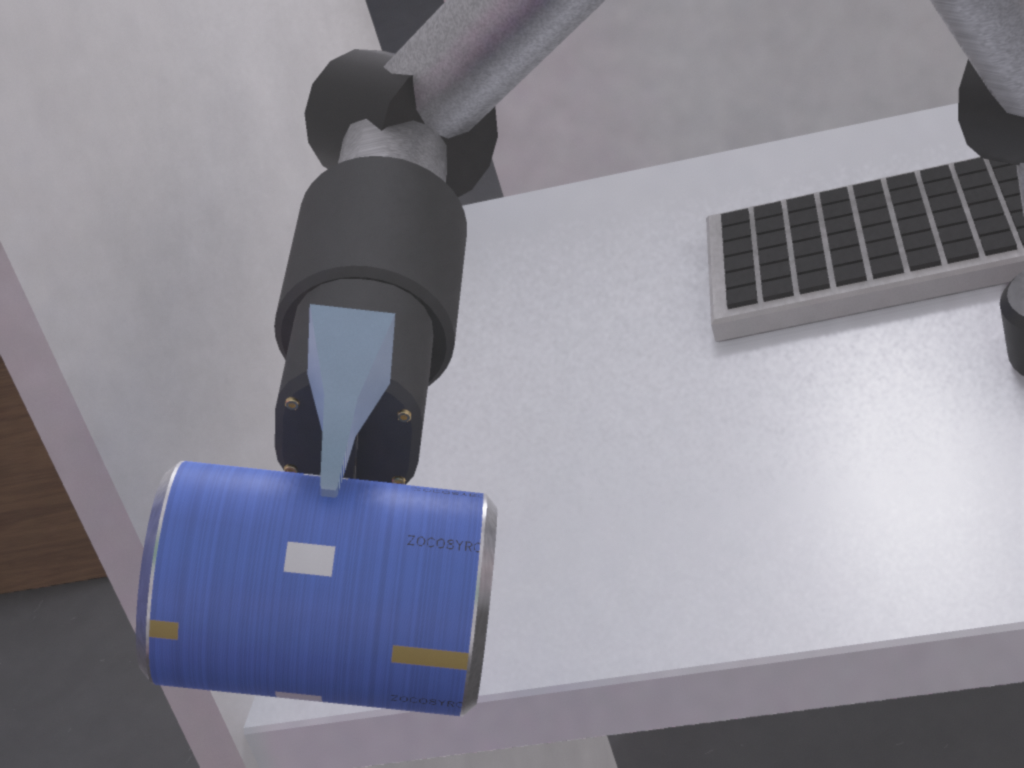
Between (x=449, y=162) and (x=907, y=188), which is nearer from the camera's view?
(x=449, y=162)

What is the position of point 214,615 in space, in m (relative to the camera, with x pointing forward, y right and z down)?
(0.546, -0.093, 0.072)

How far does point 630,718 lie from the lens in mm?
717

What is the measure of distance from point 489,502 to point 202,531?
94 millimetres

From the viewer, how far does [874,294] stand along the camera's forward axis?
89.5 centimetres

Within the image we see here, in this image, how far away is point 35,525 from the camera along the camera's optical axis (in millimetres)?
2177

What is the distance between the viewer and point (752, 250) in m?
0.963

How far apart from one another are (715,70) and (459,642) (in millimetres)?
936

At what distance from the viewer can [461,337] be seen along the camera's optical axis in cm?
100.5

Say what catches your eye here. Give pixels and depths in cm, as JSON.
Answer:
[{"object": "can", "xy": [316, 589], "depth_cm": 54.6}]

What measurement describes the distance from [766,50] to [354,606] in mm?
942

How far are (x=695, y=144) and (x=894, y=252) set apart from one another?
1.783ft

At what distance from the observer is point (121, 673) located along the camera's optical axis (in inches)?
79.49

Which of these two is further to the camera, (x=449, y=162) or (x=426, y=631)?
(x=449, y=162)

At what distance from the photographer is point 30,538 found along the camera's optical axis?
2.189 meters

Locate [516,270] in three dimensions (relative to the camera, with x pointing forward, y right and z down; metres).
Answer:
(1.061, 0.003, -0.069)

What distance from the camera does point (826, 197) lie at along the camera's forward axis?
3.250ft

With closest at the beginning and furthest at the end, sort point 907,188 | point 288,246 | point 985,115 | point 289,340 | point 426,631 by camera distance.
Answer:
1. point 426,631
2. point 289,340
3. point 985,115
4. point 288,246
5. point 907,188
